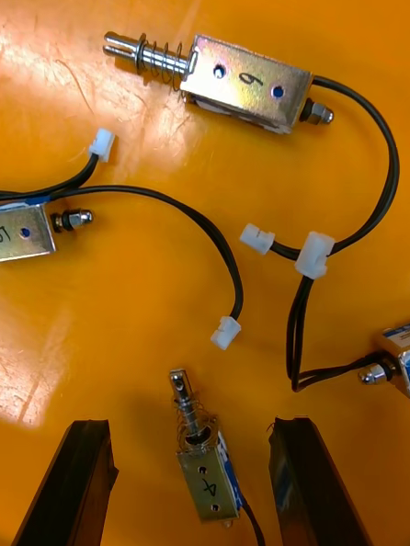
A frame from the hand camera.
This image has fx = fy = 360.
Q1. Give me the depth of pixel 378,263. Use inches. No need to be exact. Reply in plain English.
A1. It's about 4 in away.

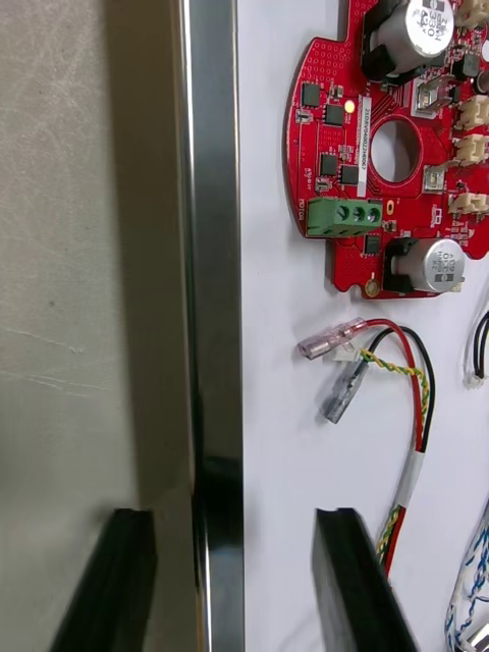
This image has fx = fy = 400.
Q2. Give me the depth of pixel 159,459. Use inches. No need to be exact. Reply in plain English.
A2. It's about 4 in away.

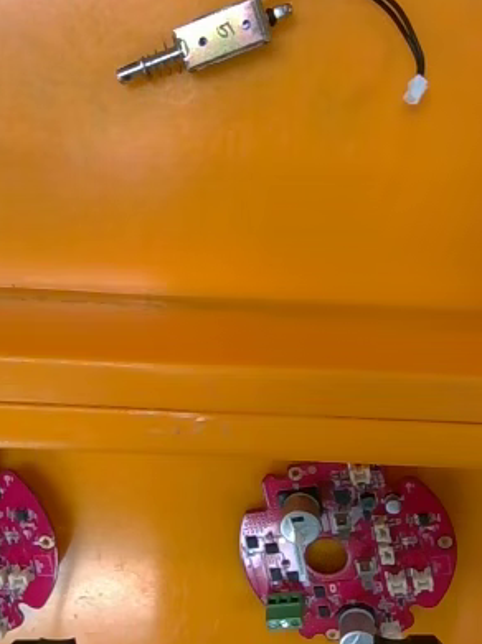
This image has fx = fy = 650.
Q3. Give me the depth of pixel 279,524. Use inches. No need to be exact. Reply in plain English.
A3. It's about 11 in away.

